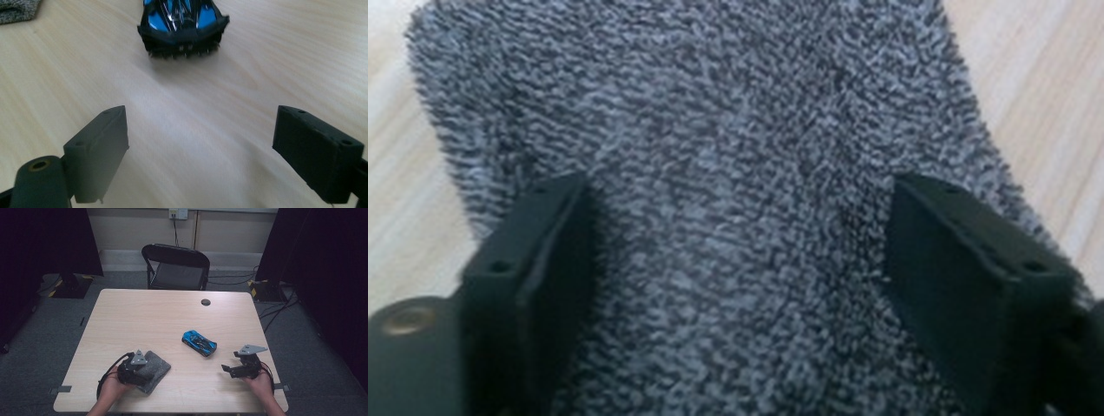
Depth of the cloth seen at [707, 104] from the viewer, in cm? Answer in JSON.
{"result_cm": 10.5}
Depth of point [979, 73] from the viewer, in cm? Answer in JSON.
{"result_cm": 13.8}
Depth of point [657, 181] from the viewer, in cm? Answer in JSON.
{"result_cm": 9.9}
Depth of point [892, 259] from the viewer, in cm? Answer in JSON.
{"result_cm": 9.7}
Depth of point [1095, 171] from the viewer, in cm? Answer in JSON.
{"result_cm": 13.2}
Depth of point [1092, 379] from the viewer, in cm? Answer in JSON.
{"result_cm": 6.5}
Point [624, 83] is how far from the camera, in cm? Answer in JSON.
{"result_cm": 10.7}
What is the depth value of point [444, 216], in cm? Answer in JSON.
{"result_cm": 11.9}
